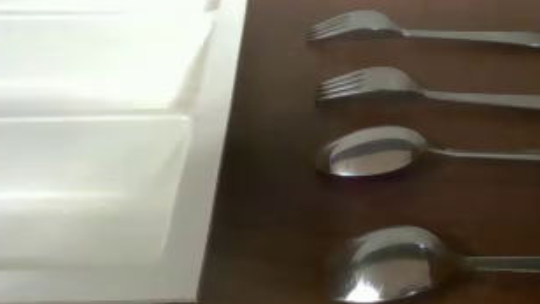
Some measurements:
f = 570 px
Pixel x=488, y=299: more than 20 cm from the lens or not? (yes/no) yes
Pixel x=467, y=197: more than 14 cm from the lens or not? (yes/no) yes
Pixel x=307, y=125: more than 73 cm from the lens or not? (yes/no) no
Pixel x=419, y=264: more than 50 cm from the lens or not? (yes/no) no
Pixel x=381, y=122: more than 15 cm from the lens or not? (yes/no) yes
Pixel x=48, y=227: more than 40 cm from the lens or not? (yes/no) no
